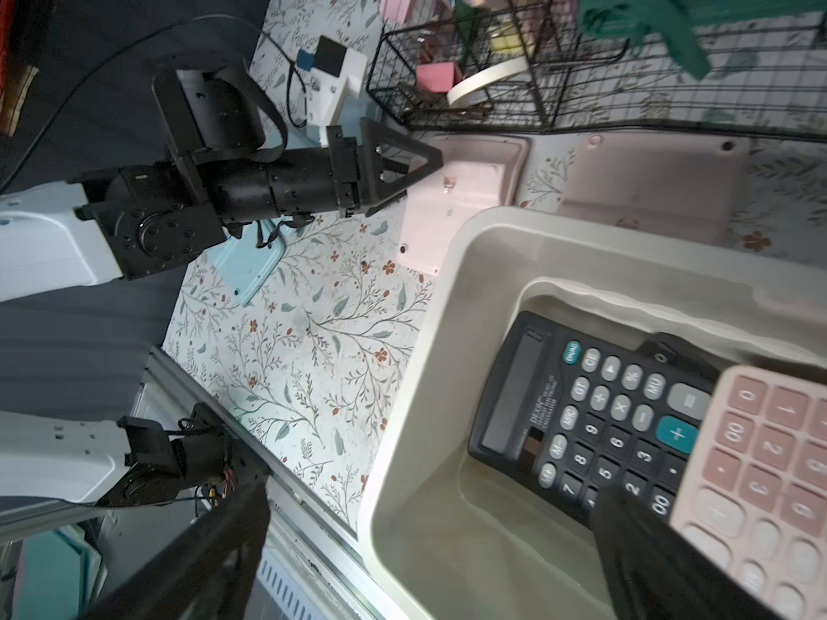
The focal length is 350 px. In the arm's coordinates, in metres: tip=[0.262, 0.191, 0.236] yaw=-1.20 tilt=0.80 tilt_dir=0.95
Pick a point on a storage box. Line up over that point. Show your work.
Storage box: pixel (471, 549)
Going straight down, the gripper lands at: (560, 421)
Offset right in the image: about -0.056 m
Offset up in the image: about -0.079 m
Image right, in the arm's axes = (cos(yaw), sin(yaw)) = (cos(-1.20), sin(-1.20)) = (0.362, -0.932)
Image up, in the arm's axes = (-sin(yaw), cos(yaw)) = (0.932, 0.362)
Move = offset right * image right + offset up * image up = -0.056 * (0.362, -0.932) + (-0.079) * (0.932, 0.362) = (-0.094, 0.024) m
Target = tip + move = (0.262, 0.191) + (-0.094, 0.024) = (0.168, 0.215) m
Length of the move = sqrt((-0.094)^2 + 0.024^2) = 0.097 m
Lined up before the move (within 0.02 m)? 0.097 >= 0.02, so no
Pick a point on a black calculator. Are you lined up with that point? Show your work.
Black calculator: pixel (591, 412)
Going straight down, the gripper lands at: (560, 421)
Offset right in the image: about 0.021 m
Offset up in the image: about 0.007 m
Image right, in the arm's axes = (cos(yaw), sin(yaw)) = (cos(-1.20), sin(-1.20)) = (0.362, -0.932)
Image up, in the arm's axes = (-sin(yaw), cos(yaw)) = (0.932, 0.362)
Move = offset right * image right + offset up * image up = 0.021 * (0.362, -0.932) + 0.007 * (0.932, 0.362) = (0.014, -0.017) m
Target = tip + move = (0.262, 0.191) + (0.014, -0.017) = (0.276, 0.174) m
Length of the move = sqrt(0.014^2 + (-0.017)^2) = 0.022 m
Lined up (within 0.02 m)? 0.022 >= 0.02, so no
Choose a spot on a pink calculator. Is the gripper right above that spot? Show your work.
Pink calculator: pixel (812, 494)
Going straight down, the gripper lands at: (560, 421)
Offset right in the image: about 0.122 m
Offset up in the image: about -0.022 m
Image right, in the arm's axes = (cos(yaw), sin(yaw)) = (cos(-1.20), sin(-1.20)) = (0.362, -0.932)
Image up, in the arm's axes = (-sin(yaw), cos(yaw)) = (0.932, 0.362)
Move = offset right * image right + offset up * image up = 0.122 * (0.362, -0.932) + (-0.022) * (0.932, 0.362) = (0.024, -0.122) m
Target = tip + move = (0.262, 0.191) + (0.024, -0.122) = (0.286, 0.069) m
Length of the move = sqrt(0.024^2 + (-0.122)^2) = 0.124 m
Lined up (within 0.02 m)? 0.124 >= 0.02, so no
